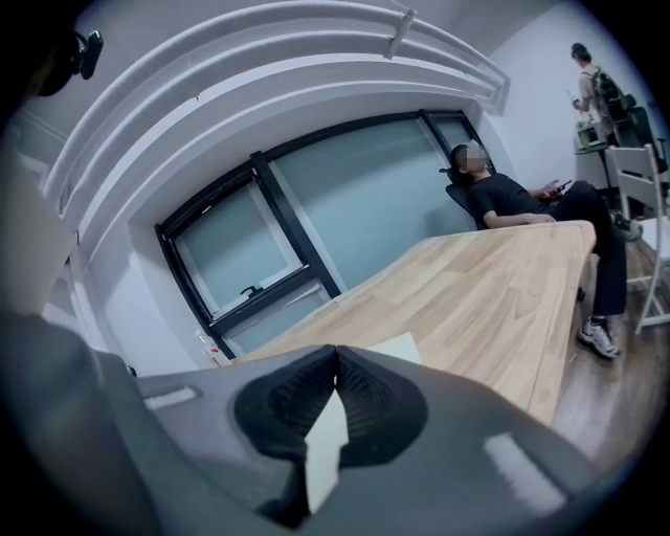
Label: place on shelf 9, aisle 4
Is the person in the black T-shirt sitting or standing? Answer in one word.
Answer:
Sitting
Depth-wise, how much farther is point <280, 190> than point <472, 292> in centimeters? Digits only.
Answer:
63.8
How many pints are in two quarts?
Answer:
Four pints
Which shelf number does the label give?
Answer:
Shelf 9
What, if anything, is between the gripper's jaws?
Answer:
A thin, pale, flat piece that looks like paper or card is between the dark jaws.
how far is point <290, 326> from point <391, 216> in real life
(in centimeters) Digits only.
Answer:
114.7
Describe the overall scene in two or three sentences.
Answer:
A fisheye view shows a room with white walls, dark-framed frosted windows and a light wooden table. A person in dark clothes leans back in a chair by the table, while another person wearing a backpack stands in the far corner. White pipes run along the wall above the windows, and part of a gripper fills the foreground.
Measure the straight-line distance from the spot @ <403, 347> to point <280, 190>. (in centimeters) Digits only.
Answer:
105.6
